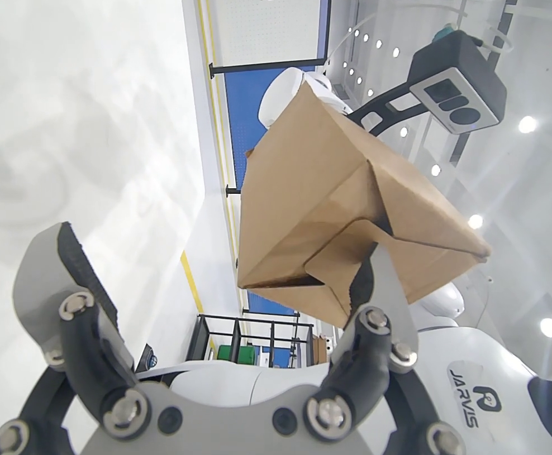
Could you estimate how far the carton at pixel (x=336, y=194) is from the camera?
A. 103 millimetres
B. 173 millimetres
A
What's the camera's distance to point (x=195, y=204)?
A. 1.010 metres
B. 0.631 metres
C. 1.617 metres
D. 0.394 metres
B
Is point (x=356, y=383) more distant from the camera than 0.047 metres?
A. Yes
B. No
A
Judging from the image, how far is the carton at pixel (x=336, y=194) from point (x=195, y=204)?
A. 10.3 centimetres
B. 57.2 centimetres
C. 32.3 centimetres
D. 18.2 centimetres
B
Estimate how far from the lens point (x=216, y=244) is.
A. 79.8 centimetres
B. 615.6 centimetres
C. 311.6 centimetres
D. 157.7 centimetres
C
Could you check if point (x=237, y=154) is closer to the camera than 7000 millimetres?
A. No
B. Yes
B
